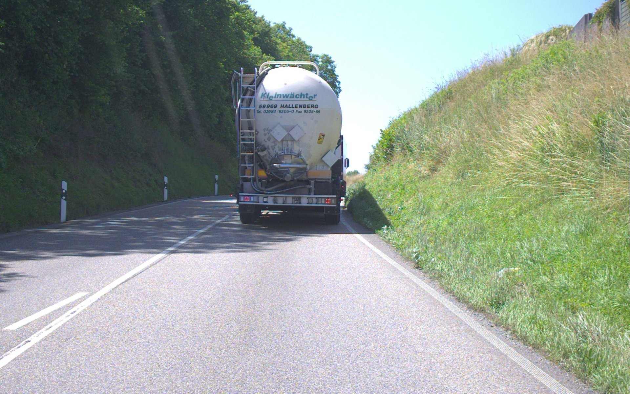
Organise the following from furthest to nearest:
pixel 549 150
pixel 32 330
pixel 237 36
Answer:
pixel 237 36, pixel 549 150, pixel 32 330

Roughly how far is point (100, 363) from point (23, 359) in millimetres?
644

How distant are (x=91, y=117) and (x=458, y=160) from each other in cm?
1720

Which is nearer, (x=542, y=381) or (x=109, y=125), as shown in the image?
(x=542, y=381)

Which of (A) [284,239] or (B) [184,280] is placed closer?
(B) [184,280]

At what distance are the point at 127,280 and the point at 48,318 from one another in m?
3.68

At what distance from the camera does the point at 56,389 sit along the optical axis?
7913 mm

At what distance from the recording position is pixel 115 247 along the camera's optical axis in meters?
20.8

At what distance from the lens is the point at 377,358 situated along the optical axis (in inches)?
370

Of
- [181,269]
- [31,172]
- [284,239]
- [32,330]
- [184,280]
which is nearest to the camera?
[32,330]

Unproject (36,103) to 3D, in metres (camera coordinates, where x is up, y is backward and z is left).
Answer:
(2.77, -35.18, 8.64)

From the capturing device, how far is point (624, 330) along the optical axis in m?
10.5

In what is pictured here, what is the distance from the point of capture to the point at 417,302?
13520 millimetres

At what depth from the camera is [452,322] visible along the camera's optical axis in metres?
11.8

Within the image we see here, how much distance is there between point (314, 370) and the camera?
28.9 feet

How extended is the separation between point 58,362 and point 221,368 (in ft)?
4.29

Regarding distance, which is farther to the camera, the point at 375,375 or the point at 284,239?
the point at 284,239

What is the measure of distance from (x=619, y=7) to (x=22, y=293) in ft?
96.7

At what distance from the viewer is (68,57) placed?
120 feet

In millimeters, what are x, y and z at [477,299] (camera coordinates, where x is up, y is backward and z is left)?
(-1216, -12871, -1891)

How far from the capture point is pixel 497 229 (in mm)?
18893

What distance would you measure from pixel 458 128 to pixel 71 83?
14.9 metres

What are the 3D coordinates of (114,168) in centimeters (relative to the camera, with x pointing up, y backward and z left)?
(86, -4013, 707)
